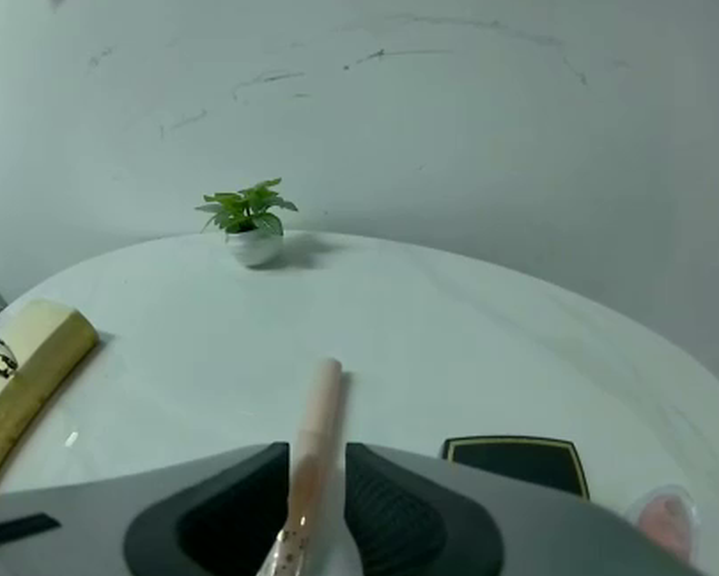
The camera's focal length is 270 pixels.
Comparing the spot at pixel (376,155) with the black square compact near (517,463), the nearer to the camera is the black square compact near (517,463).
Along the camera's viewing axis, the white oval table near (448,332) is 183 mm out.
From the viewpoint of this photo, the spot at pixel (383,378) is 158 mm away.
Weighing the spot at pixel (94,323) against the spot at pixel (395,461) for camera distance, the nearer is the spot at pixel (395,461).
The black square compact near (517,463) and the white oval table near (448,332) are 98 mm apart.
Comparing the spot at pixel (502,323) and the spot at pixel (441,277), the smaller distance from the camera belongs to the spot at pixel (502,323).
